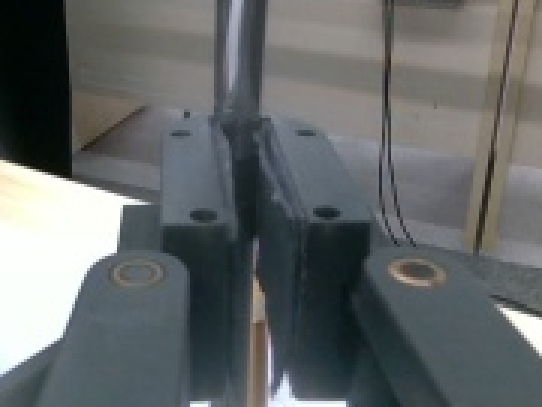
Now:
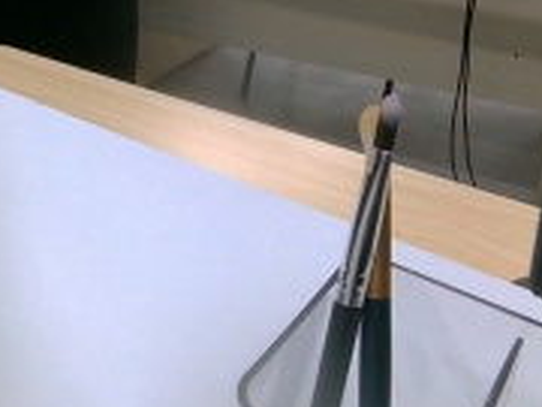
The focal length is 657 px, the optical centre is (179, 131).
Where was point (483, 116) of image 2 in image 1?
[409, 162]
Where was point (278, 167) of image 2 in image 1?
hidden
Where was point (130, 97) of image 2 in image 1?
[55, 192]
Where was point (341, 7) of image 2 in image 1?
[268, 64]
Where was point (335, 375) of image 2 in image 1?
out of view
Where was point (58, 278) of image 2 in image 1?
out of view
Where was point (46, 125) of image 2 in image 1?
out of view
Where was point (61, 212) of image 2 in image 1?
out of view
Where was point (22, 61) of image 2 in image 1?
out of view
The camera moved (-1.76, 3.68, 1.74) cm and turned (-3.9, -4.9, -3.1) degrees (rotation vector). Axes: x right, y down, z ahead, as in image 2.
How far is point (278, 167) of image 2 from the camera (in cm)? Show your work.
In image 1: hidden, so can't triangulate
Estimated depth ≈ 43.4 cm
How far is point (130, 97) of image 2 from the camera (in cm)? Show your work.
In image 1: (55, 192)
Lens distortion: small
With the camera's turn undone = (55, 192) rotated by (3.9, 4.9, 3.1) degrees = (111, 141)
Shift in y = 141 - 97 = 44 px
Pixels from centre = 141 - 131 = 10 px
Depth = (focal length × move down - pixels from centre × move ahead) / shift = (657 × 3.68 - 10 × 1.74) / 44 = (2417.76 - 17.4) / 44 = 2400.36 / 44 = 54.6 cm
